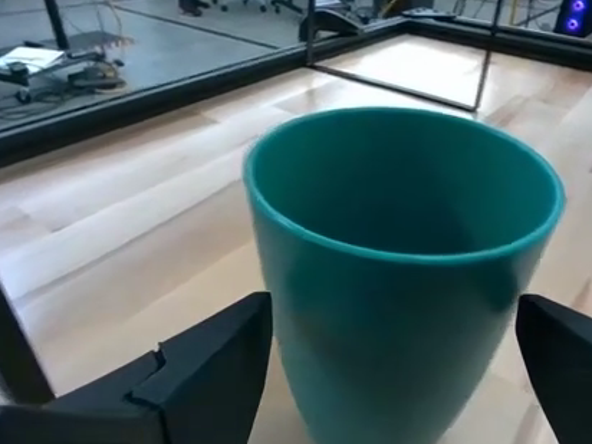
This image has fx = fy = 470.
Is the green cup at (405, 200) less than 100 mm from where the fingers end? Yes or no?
Yes.
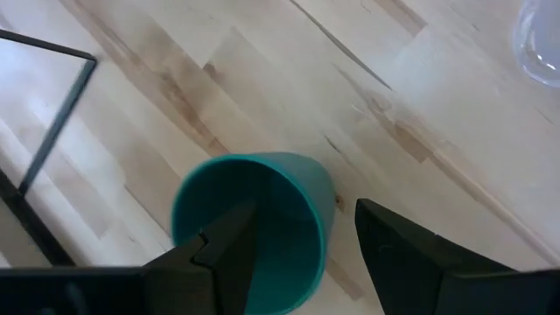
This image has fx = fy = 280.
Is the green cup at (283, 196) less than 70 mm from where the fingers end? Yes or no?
No.
